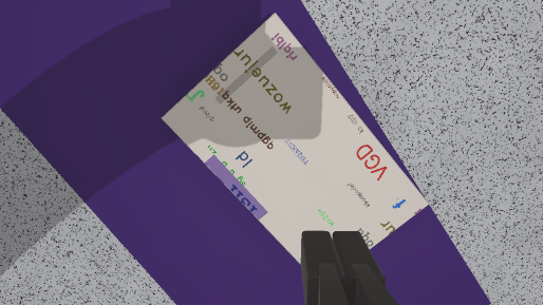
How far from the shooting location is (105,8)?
0.893ft

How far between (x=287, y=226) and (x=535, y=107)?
25.2 cm

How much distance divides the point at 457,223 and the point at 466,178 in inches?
1.81

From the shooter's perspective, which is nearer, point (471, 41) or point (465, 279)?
point (471, 41)

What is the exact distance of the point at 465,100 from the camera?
0.283 m

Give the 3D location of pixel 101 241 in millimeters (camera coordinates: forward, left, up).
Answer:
(315, 166, -88)

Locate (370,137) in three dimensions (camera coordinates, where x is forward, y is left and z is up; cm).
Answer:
(25.2, -8.0, 1.2)

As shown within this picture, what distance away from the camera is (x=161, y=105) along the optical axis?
0.287m

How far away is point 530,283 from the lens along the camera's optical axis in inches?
12.54

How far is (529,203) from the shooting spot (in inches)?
11.86

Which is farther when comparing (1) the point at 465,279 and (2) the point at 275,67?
(1) the point at 465,279

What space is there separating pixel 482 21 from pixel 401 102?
95mm

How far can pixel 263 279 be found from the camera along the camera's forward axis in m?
0.321

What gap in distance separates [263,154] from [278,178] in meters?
0.024

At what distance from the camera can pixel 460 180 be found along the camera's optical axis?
11.72 inches

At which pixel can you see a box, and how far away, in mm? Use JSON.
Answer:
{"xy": [293, 145], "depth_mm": 254}

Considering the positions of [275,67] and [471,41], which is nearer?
[275,67]

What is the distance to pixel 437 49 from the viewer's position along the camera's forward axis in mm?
274
